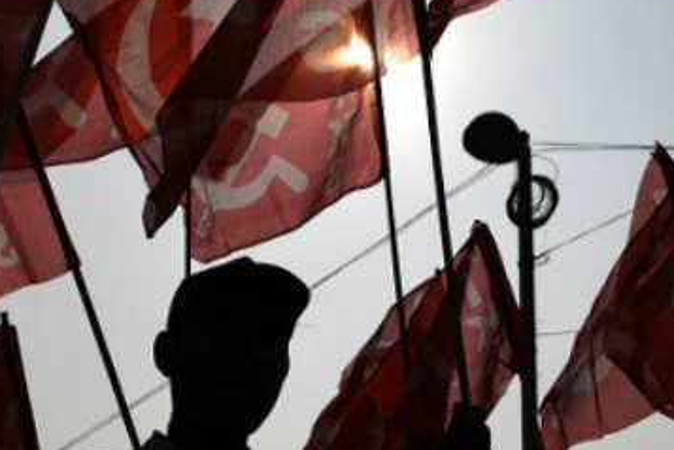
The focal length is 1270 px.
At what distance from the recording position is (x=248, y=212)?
15.7ft

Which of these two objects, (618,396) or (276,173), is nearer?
(276,173)

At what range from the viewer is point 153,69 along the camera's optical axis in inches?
186

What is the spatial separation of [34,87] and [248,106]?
0.82m

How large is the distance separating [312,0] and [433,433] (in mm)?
2443

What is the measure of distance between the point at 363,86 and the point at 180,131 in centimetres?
90

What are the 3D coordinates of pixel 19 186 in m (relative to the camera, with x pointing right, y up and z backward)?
(-1.37, 0.17, -5.55)

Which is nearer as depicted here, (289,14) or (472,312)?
(289,14)

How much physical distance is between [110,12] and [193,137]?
116cm

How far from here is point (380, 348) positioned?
7.65 meters

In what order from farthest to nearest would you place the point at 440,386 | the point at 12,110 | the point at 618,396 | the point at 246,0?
the point at 618,396 > the point at 440,386 > the point at 246,0 > the point at 12,110

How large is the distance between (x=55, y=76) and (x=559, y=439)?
431 centimetres

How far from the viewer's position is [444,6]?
14.9 feet

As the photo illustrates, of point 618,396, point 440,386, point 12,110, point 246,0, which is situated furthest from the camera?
point 618,396

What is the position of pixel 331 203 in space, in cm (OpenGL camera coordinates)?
(-2, 8, -485)

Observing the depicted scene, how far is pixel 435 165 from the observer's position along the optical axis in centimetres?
402

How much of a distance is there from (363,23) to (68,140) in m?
1.23

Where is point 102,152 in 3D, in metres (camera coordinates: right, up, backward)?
(-0.89, 0.28, -4.90)

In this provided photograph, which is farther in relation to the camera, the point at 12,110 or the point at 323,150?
the point at 323,150

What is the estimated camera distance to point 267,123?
477cm

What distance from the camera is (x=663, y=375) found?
5774 millimetres

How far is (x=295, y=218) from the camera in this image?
15.8 feet

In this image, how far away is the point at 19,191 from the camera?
5616 millimetres
